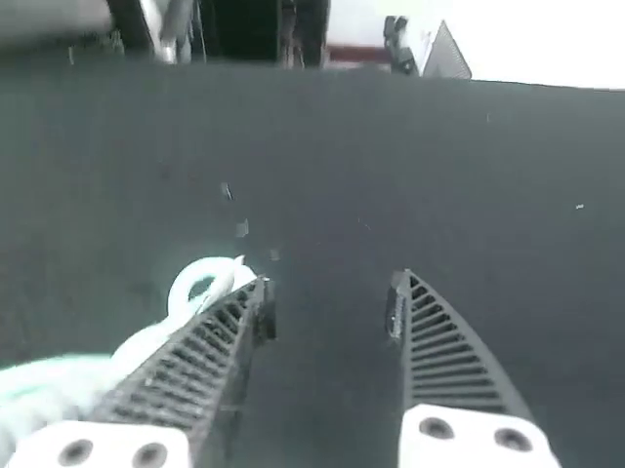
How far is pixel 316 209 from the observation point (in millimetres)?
305

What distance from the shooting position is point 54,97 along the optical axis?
1.198ft

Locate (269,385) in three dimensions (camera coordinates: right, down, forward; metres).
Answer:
(-0.020, 0.082, 0.230)

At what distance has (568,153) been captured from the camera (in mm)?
349

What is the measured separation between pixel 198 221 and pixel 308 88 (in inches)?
6.63

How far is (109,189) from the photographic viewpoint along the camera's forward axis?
30.6 centimetres

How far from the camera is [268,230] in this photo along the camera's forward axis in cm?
29.1

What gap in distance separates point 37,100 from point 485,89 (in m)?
0.380

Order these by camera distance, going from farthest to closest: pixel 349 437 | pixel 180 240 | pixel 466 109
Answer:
pixel 466 109 → pixel 180 240 → pixel 349 437

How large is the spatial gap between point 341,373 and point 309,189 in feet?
0.436

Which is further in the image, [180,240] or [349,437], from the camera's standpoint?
[180,240]

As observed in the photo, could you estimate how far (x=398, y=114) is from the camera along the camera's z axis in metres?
0.370

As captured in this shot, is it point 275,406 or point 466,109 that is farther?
point 466,109

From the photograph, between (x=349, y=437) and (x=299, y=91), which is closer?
(x=349, y=437)

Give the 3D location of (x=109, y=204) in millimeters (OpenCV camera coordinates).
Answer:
(-132, -16, 298)

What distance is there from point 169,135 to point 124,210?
7.8 cm

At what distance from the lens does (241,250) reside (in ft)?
0.921

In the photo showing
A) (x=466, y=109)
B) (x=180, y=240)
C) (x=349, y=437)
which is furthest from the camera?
(x=466, y=109)

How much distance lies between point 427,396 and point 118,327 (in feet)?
0.663

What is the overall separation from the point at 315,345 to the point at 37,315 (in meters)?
0.155

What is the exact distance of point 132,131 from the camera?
34.4 cm

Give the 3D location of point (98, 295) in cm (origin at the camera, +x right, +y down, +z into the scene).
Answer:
(-12.0, 3.9, 25.5)

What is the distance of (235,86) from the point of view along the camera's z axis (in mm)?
385
